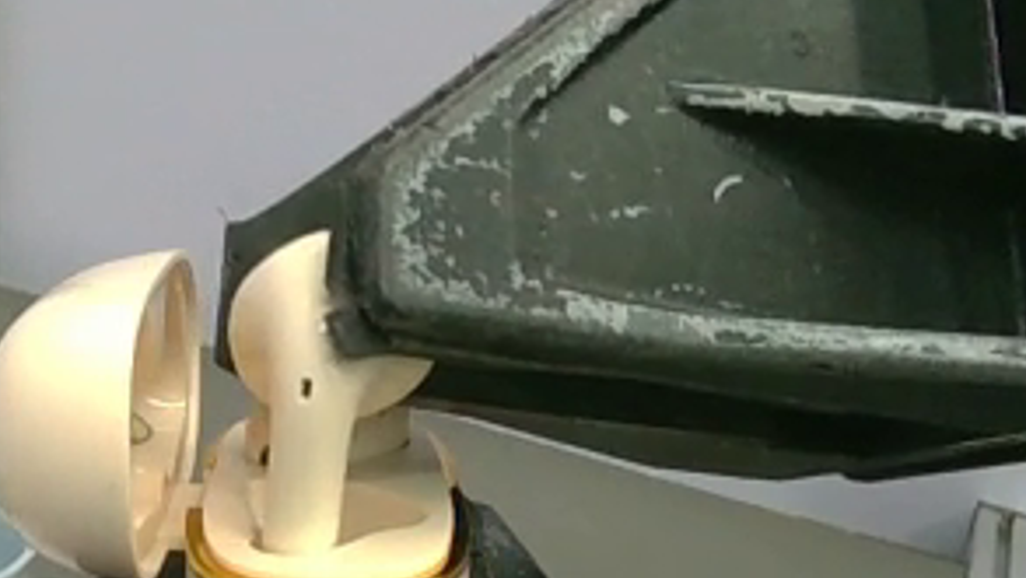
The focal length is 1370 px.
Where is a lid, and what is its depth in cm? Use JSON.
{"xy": [96, 376], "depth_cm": 10.3}
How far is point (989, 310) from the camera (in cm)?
12.9
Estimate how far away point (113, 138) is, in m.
0.970
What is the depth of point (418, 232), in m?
0.101
